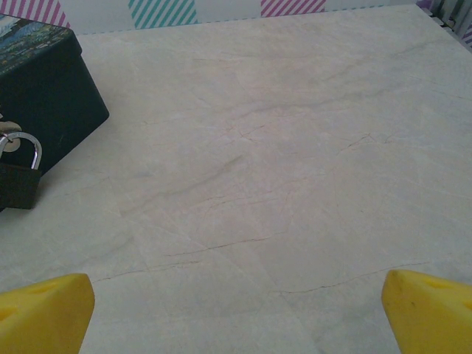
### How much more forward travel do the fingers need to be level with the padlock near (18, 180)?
~10.3 centimeters

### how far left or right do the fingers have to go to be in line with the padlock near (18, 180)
14.5 centimeters left

